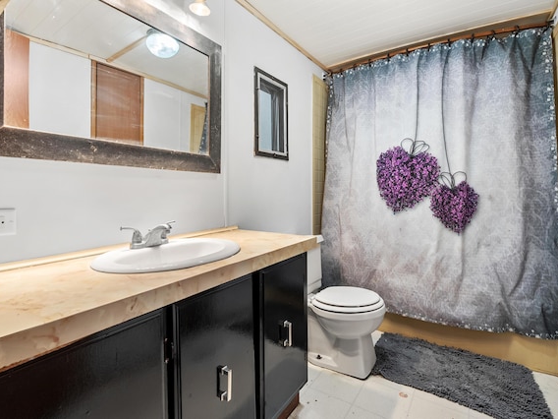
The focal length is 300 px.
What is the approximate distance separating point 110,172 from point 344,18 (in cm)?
176

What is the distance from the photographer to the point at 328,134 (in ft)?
8.66

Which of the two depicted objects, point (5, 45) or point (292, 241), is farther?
point (292, 241)

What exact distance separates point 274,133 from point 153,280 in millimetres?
1568

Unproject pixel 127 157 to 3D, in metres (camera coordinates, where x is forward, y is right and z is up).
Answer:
(1.26, -0.64, 0.22)

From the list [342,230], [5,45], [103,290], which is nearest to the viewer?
[103,290]

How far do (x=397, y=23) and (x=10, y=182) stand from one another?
7.57 ft

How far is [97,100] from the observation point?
1168mm

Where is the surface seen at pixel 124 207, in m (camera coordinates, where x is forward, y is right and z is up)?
(1.26, -0.66, 0.01)

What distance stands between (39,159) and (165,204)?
1.70ft

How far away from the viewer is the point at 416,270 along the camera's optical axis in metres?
2.21

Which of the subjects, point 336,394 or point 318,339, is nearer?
point 336,394

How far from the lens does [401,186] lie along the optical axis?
2261 millimetres

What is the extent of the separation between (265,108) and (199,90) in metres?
0.59

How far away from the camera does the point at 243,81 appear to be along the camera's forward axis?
1.86 meters

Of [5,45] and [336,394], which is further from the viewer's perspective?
[336,394]

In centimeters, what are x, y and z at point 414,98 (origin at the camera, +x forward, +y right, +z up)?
(224, 99, 81)

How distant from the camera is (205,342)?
0.94 meters

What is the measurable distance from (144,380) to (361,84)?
2.46 meters

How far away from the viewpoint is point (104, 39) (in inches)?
46.9

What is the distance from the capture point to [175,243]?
4.26 feet

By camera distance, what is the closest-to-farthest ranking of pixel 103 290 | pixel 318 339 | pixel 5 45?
pixel 103 290
pixel 5 45
pixel 318 339

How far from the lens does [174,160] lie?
145 centimetres
